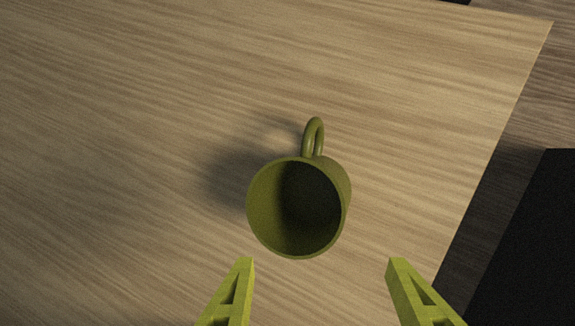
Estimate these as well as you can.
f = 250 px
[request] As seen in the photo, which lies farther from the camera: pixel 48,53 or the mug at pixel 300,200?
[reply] pixel 48,53
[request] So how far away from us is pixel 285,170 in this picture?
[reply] 28.4 cm
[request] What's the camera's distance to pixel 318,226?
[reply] 27.8 cm
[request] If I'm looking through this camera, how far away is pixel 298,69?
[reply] 28.9 cm
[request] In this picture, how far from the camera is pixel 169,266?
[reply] 35.8 cm
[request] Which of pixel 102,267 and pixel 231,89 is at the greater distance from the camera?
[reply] pixel 102,267
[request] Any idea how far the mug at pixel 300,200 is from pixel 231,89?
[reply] 16.1 cm
